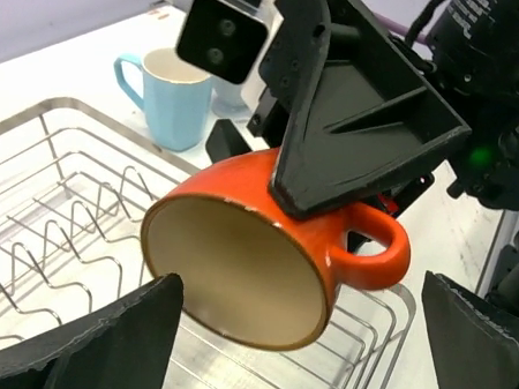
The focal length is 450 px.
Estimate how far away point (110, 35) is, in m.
0.723
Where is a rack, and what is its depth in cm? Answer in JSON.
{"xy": [53, 187], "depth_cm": 49.4}
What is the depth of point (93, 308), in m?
0.422
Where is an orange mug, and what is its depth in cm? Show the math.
Location: (261, 271)
Opposite edges: (217, 164), (327, 322)
Apparent size = √((327 - 217)² + (322 - 164)²) = 193 px
True size ≈ 5.8 cm
Distance = focal length × true size / apparent size = 450 × 5.8 / 193 = 13.5 cm
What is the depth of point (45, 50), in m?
0.655
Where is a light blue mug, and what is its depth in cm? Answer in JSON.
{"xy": [173, 101], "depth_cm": 52.2}
